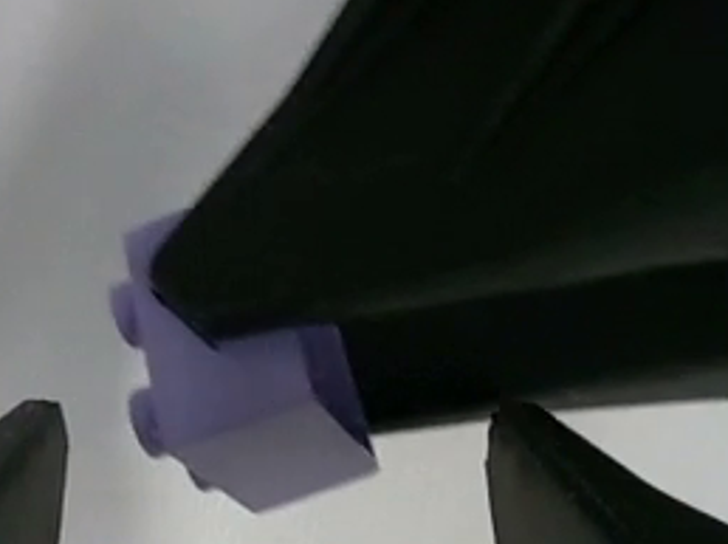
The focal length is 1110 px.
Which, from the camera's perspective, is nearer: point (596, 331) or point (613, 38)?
point (613, 38)

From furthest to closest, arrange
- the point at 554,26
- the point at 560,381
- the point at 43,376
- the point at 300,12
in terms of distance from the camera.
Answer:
the point at 300,12 → the point at 43,376 → the point at 560,381 → the point at 554,26

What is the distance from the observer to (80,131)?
349mm

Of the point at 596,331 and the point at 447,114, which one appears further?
the point at 596,331

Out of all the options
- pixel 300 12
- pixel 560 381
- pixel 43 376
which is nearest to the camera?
pixel 560 381

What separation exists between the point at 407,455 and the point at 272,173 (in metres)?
0.261

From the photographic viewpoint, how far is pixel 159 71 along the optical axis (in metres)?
0.360

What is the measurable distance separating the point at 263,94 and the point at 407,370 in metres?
0.231

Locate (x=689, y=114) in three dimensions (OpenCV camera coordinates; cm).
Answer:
(3.5, -1.7, 12.2)

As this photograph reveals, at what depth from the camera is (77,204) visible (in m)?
0.347

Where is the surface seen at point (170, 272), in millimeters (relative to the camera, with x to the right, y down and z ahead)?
(-23, 0, 133)

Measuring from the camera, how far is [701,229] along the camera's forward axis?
12.0 cm

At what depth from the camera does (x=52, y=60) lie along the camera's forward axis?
1.140 feet

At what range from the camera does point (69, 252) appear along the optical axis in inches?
13.56

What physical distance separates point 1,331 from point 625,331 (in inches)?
9.21

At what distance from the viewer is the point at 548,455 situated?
12.6 cm

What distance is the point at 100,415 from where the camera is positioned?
344mm

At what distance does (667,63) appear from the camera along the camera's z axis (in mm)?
125

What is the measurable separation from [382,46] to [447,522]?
27.6cm

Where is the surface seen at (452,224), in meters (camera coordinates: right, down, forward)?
(0.010, -0.005, 0.124)

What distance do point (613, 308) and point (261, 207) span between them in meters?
0.053

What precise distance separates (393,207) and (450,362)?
3.7cm
